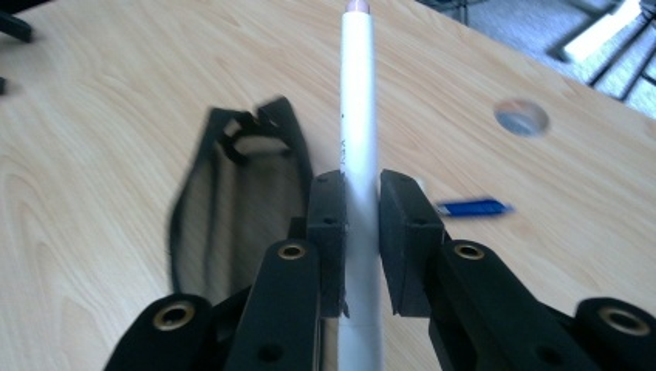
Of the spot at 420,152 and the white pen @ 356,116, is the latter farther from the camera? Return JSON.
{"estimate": false}
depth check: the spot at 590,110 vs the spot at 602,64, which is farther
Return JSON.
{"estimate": "spot at 602,64"}
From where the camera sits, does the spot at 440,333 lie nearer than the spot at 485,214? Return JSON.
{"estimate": true}
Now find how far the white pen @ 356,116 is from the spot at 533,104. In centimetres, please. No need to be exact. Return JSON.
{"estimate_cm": 30}
